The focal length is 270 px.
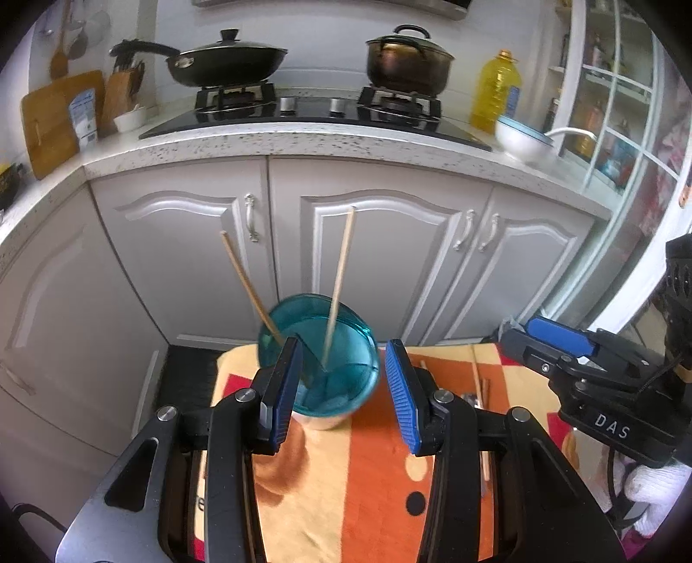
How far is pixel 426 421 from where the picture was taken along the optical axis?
7.1 cm

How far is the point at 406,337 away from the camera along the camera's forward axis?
2.709 feet

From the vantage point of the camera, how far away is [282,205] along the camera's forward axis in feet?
1.56

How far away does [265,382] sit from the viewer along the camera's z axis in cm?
8.9

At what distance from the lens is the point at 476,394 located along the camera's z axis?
0.35 metres

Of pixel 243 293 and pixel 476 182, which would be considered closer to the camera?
pixel 476 182

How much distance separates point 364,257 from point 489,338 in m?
0.53

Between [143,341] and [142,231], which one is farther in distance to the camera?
[143,341]

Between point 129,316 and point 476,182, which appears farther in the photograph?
point 129,316

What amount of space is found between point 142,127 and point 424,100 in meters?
0.79

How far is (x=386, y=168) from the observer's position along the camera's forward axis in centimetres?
43.3

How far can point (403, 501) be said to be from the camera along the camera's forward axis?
0.790 feet

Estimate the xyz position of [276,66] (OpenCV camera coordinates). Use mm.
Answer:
(-167, -552, 499)

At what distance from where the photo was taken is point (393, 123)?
44.1cm

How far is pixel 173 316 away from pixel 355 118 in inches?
29.00

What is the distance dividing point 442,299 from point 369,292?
0.21m

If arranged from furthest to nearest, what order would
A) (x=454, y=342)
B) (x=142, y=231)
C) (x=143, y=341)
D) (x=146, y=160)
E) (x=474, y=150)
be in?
(x=454, y=342) → (x=143, y=341) → (x=142, y=231) → (x=474, y=150) → (x=146, y=160)

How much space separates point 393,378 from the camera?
10.1 centimetres

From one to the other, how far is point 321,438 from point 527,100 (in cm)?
130.0

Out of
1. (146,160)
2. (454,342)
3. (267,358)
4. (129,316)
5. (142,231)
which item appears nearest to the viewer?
(267,358)

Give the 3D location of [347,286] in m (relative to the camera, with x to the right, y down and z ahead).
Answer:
(0.012, 0.009, 0.646)

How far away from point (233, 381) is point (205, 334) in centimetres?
51.7

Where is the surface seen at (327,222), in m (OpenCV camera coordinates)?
(-0.029, -0.119, 0.512)
